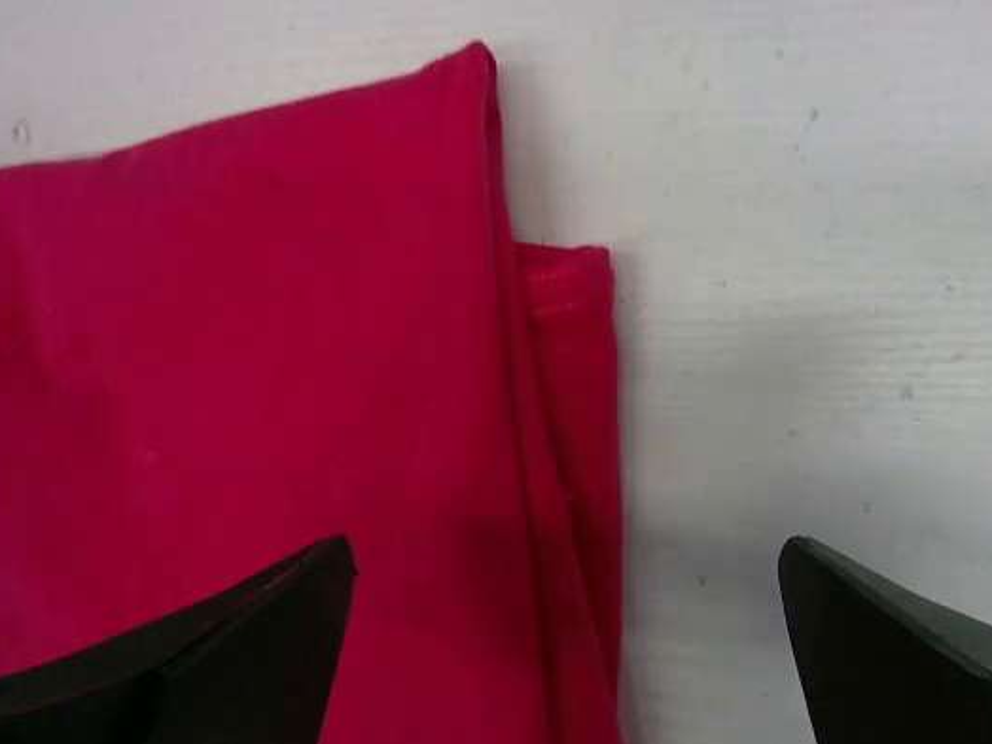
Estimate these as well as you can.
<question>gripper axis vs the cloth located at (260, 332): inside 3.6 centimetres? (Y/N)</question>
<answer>N.</answer>
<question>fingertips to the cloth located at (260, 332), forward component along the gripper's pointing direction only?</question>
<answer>It's 76 millimetres.</answer>
